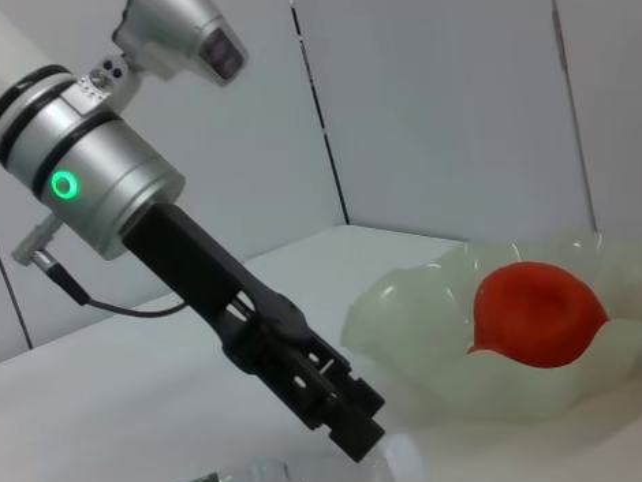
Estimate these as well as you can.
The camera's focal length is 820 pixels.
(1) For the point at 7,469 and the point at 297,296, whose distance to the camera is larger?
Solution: the point at 297,296
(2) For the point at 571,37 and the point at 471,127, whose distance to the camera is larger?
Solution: the point at 471,127
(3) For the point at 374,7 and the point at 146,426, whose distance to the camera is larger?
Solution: the point at 374,7
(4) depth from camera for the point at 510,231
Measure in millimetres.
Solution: 780 mm
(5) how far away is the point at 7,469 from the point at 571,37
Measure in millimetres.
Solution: 527 mm
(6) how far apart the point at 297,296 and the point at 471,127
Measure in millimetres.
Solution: 232 mm
